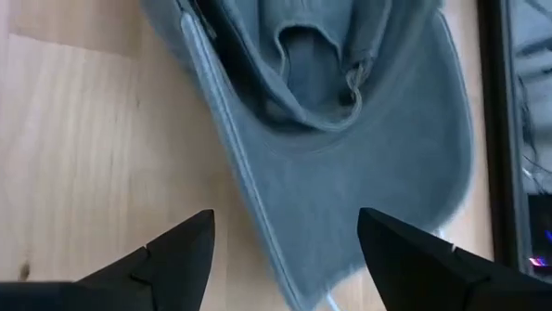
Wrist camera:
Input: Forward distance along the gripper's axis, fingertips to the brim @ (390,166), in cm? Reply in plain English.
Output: The approach-axis offset between the TCP and the brim @ (390,166) is 7.0 centimeters.
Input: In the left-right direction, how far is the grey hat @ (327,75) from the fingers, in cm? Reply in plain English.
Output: Seen from the wrist camera, the grey hat @ (327,75) is offset from the fingertips by 3.1 centimeters right.
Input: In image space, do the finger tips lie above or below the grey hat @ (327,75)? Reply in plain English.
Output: In the camera image, the finger tips are below the grey hat @ (327,75).
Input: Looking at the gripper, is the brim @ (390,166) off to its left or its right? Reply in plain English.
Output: Compared with the jaws, the brim @ (390,166) is off to the right.
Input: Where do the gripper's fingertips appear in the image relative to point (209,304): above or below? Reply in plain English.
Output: The gripper's fingertips appear above point (209,304) in the image.
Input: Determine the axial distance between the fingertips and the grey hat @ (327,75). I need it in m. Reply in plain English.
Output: Looking down the gripper's axis, the fingertips are behind the grey hat @ (327,75) by 0.086 meters.
